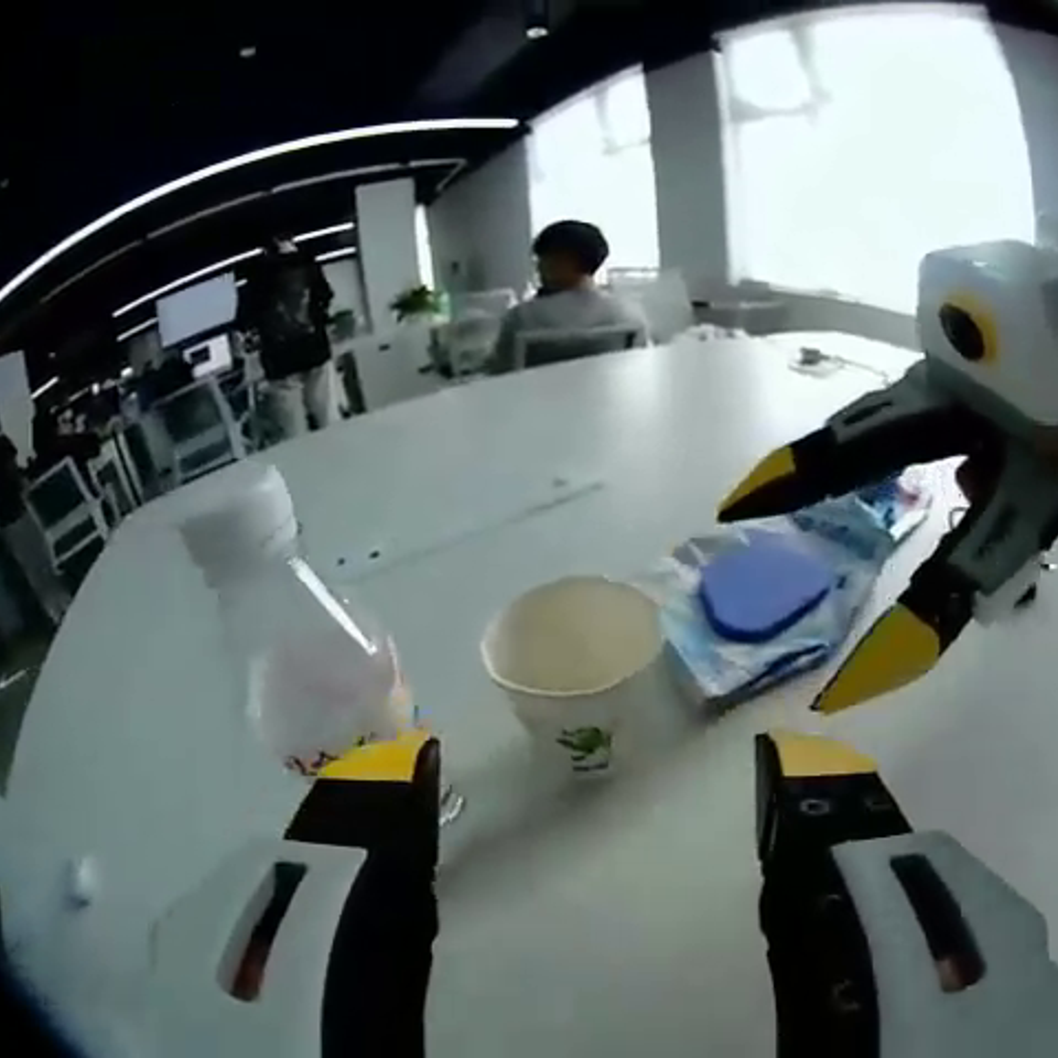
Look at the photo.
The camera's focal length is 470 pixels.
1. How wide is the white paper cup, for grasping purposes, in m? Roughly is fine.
0.07 m
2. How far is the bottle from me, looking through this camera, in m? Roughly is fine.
0.11 m
